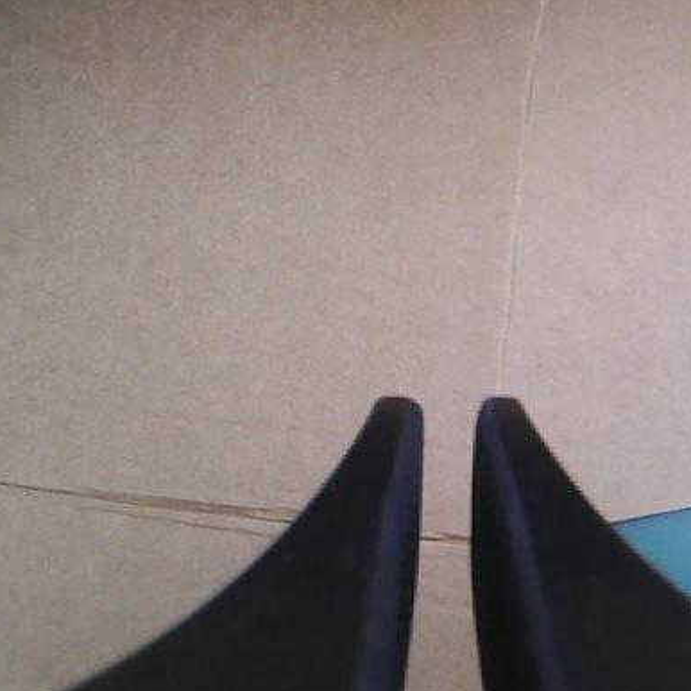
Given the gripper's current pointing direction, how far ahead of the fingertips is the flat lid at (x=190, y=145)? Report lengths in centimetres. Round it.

14 cm

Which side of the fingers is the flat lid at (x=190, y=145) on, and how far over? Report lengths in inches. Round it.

Left by 3 in

